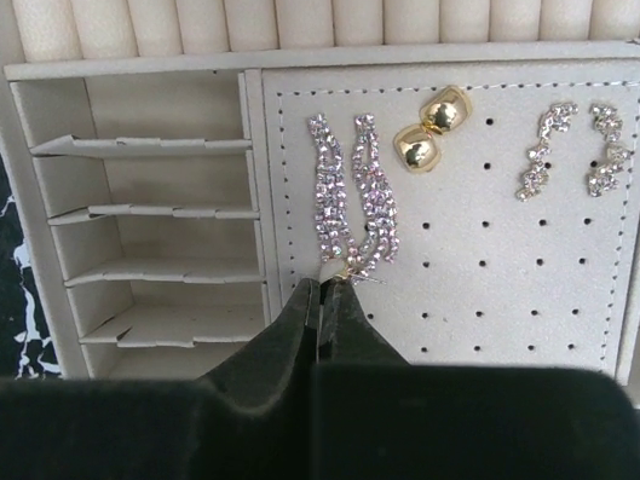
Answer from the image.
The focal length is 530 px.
(1) Please report the distance between the lens and the spot at [50, 186]. No need to be exact.
Solution: 15 cm
(2) How far off is the spot at [50, 57] from whoever took this picture? No need to be exact.
Solution: 14 cm
(3) From the camera, how far is the crystal earring @ [364, 260]? No need to be exact.
Solution: 15 cm
(4) As seen in the photo, which lies farther from the camera: the spot at [576, 181] or the spot at [473, 350]?
Solution: the spot at [473, 350]
